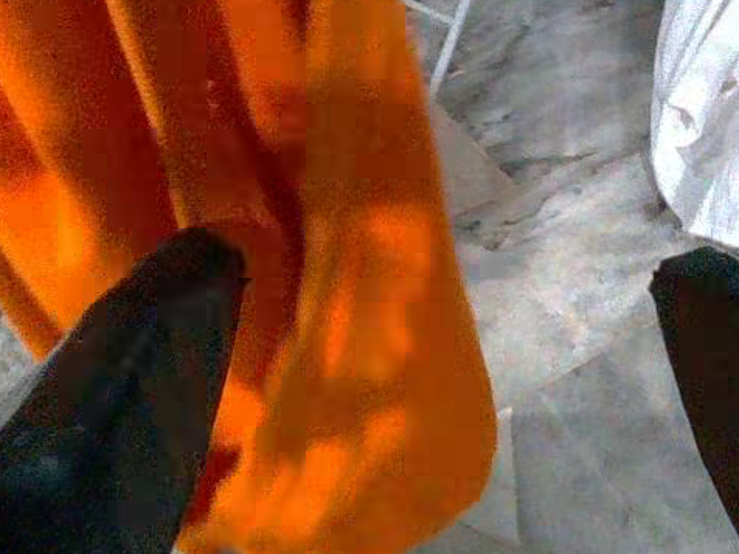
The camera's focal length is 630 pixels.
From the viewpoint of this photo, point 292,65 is 3.6 inches away.
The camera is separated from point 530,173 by 40.3 inches.
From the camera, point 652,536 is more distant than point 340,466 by 22.8 inches.
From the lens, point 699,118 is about 28.0 inches away.
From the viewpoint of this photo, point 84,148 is 3.8 inches away.
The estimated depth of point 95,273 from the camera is 4.3 inches.
